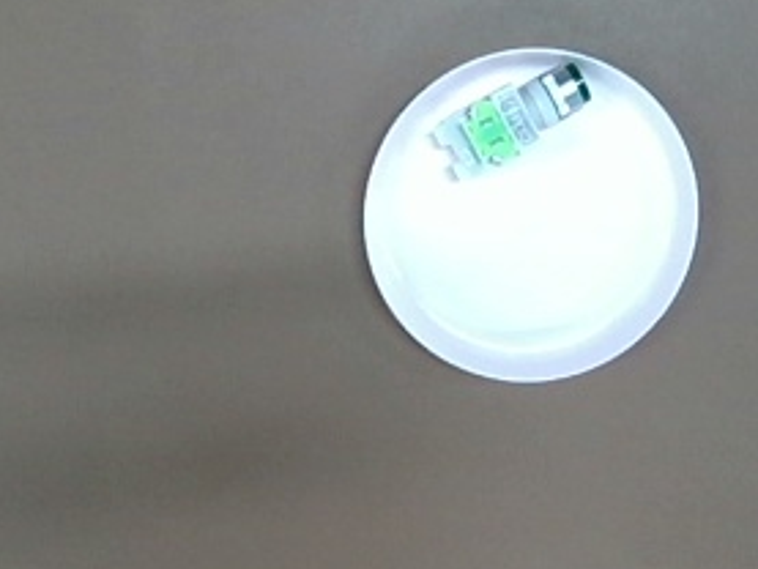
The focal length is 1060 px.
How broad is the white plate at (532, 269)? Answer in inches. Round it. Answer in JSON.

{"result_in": 7}

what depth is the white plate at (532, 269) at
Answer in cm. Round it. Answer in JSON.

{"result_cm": 61}

